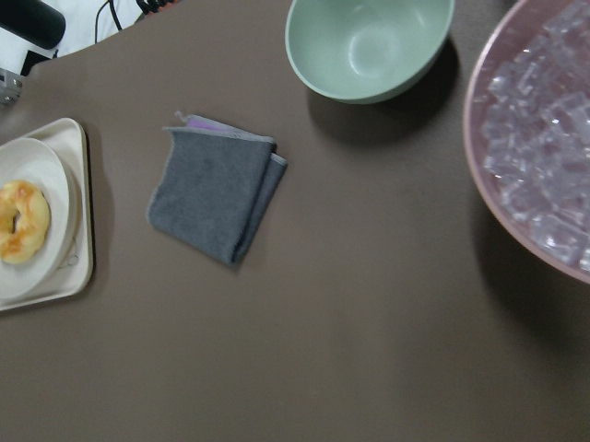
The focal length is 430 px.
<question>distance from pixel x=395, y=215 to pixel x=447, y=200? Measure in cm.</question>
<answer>4.2 cm</answer>
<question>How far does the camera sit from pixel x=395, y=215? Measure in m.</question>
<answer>0.355 m</answer>
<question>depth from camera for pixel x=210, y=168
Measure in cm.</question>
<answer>43.0 cm</answer>
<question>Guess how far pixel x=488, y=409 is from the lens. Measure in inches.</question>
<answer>12.2 in</answer>
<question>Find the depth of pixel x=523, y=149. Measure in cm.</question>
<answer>27.1 cm</answer>
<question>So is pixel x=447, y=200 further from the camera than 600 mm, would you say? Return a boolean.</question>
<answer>false</answer>
